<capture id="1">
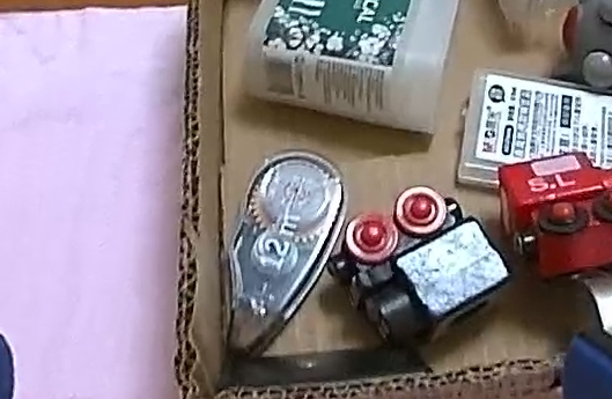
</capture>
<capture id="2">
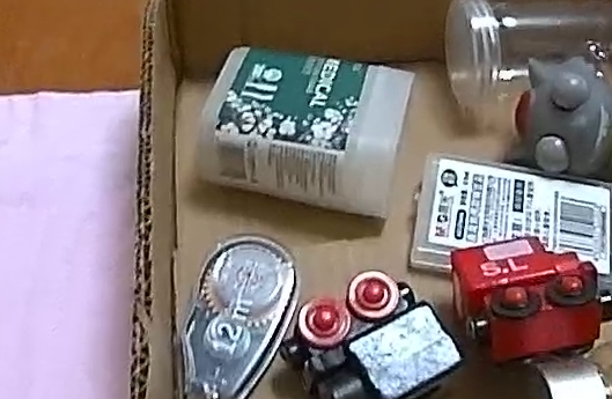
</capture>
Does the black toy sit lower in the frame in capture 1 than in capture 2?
no

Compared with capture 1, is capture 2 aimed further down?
no

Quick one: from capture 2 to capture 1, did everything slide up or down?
up

